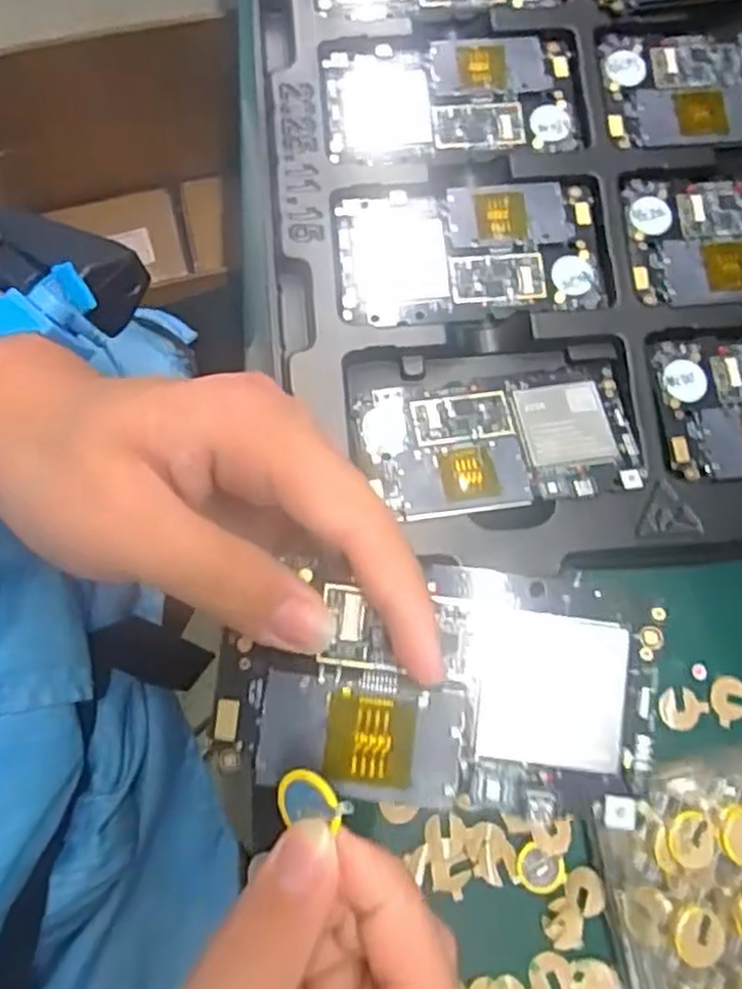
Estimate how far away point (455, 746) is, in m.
0.216
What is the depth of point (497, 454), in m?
0.341
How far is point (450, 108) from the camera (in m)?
0.381
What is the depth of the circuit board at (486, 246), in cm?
36.7
